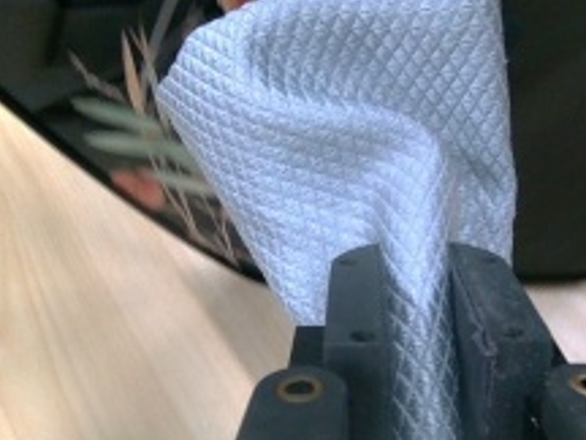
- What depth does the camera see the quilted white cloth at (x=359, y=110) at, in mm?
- About 101 millimetres
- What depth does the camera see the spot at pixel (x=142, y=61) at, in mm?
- About 126 millimetres
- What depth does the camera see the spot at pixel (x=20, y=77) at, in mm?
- About 134 millimetres
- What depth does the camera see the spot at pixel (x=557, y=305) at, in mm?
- About 165 millimetres
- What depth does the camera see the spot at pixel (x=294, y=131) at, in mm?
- About 101 millimetres
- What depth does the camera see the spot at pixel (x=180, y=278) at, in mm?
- About 202 millimetres
